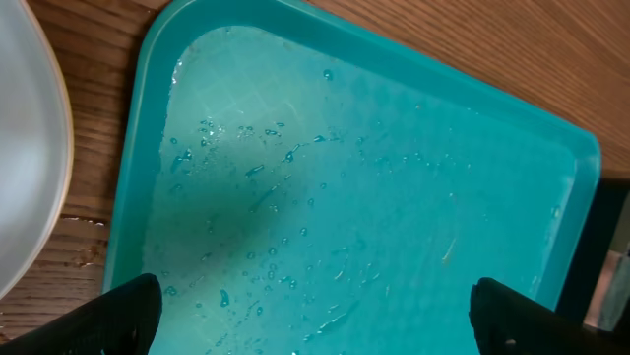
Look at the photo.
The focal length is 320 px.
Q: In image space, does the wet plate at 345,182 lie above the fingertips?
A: yes
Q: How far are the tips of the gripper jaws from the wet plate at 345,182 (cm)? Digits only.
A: 11.1
